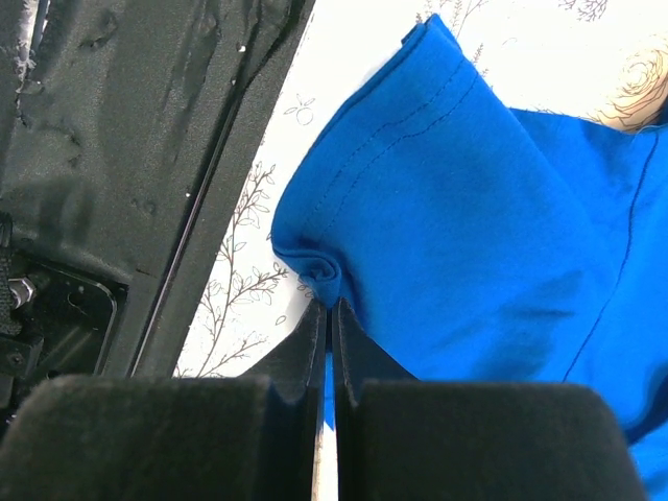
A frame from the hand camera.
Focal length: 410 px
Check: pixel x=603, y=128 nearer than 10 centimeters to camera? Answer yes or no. No.
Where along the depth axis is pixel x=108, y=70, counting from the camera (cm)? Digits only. 13.3
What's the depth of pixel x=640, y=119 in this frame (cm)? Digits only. 14.3
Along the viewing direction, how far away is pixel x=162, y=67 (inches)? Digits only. 5.2
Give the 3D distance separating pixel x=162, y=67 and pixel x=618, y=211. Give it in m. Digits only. 0.169
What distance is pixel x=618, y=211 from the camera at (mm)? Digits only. 151
